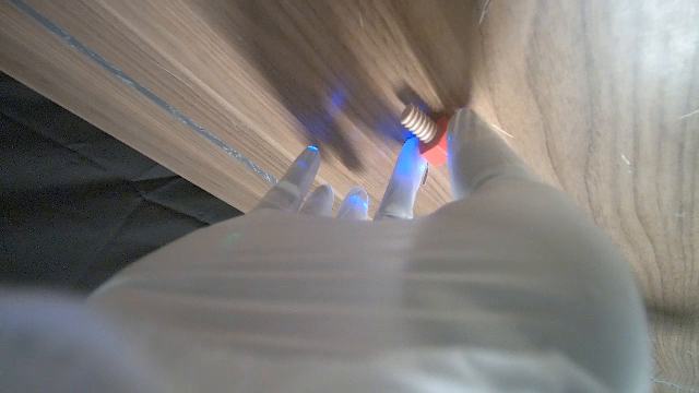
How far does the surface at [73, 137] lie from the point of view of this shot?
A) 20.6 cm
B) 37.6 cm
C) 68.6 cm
B
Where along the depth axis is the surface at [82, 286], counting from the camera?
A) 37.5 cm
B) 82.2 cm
A
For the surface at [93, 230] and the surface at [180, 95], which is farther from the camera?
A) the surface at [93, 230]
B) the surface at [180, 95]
A
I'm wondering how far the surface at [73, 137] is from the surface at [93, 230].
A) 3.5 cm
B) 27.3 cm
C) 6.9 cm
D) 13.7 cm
D
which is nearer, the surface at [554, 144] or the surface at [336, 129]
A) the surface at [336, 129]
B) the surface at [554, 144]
B
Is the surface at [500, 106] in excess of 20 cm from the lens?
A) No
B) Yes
A
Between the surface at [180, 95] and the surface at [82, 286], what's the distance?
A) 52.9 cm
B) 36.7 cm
B
